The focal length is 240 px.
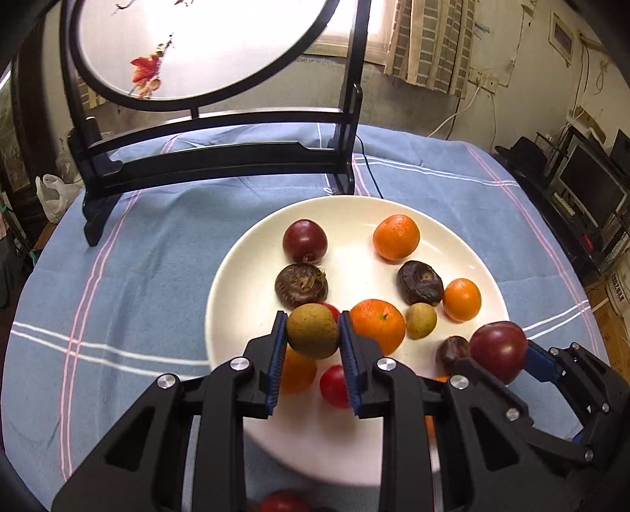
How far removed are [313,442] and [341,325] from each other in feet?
0.291

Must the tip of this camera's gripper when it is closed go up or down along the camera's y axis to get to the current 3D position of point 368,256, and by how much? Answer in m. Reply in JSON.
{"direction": "up", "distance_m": 0.038}

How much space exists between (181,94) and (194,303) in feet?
0.706

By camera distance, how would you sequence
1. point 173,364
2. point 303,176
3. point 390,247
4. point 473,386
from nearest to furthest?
point 473,386
point 173,364
point 390,247
point 303,176

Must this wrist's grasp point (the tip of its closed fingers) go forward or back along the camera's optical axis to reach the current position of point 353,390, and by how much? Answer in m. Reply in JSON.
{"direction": "back", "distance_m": 0.056}

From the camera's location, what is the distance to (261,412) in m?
0.064

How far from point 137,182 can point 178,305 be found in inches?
7.54

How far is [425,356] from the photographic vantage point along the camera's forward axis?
0.173m

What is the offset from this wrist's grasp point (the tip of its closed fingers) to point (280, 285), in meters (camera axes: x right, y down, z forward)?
(-0.024, -0.014, 0.055)

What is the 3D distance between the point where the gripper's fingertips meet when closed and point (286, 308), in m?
0.064

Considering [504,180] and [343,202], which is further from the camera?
[504,180]

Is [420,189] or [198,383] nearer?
[198,383]

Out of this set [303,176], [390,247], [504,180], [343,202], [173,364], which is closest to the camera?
[173,364]

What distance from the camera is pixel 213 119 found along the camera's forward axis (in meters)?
0.214

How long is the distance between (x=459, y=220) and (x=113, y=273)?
17.46 inches

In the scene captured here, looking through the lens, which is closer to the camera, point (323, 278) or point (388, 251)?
point (323, 278)

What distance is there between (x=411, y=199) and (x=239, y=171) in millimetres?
235

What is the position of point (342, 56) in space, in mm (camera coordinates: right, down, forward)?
(114, -743, 653)

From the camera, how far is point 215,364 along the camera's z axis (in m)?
0.131

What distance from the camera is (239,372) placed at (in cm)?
7.3

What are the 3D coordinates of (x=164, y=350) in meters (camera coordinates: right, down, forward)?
(-0.121, 0.075, 0.162)

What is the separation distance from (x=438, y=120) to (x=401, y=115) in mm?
176

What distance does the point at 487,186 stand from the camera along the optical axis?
0.376 metres

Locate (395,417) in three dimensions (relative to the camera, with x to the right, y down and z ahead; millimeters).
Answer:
(23, 44, 54)

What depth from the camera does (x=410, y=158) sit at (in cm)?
39.9

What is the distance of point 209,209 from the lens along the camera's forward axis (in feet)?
0.875

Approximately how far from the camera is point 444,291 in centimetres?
19.2
